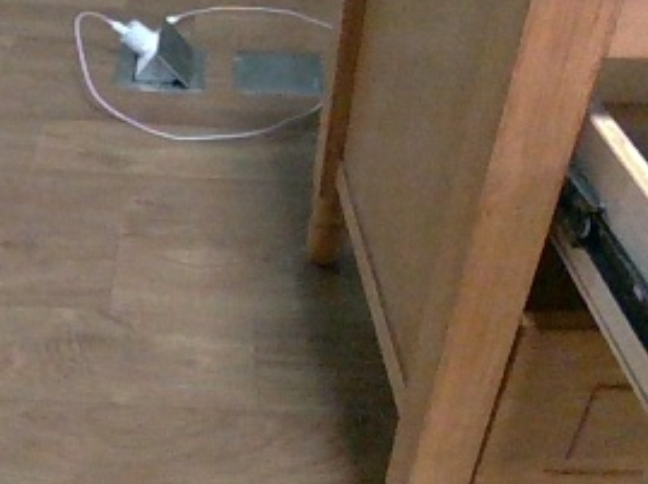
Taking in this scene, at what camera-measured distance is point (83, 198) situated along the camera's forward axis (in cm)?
102.1

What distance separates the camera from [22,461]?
740 millimetres

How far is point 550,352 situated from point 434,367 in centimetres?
6.0

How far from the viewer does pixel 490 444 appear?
22.89 inches

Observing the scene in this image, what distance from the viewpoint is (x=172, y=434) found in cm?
78.4

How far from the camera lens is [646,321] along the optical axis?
411 millimetres

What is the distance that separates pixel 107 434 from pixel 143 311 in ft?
0.496

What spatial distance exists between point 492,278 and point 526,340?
0.051 m

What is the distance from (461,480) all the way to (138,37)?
85.0 cm

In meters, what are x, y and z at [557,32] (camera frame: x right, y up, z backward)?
(0.095, 0.087, -0.408)

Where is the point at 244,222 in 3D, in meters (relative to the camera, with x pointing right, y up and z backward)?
(-0.086, 0.021, -1.022)

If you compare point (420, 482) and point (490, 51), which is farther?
point (420, 482)

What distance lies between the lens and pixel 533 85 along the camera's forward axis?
0.424 metres

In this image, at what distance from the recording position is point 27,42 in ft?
4.225

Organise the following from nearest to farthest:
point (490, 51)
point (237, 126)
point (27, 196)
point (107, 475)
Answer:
1. point (490, 51)
2. point (107, 475)
3. point (27, 196)
4. point (237, 126)

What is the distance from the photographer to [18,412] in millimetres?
780

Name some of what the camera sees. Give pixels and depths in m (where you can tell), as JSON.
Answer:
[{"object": "white cord", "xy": [133, 34]}, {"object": "cabinet", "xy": [475, 71], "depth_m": 0.466}]

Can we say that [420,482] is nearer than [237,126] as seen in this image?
Yes
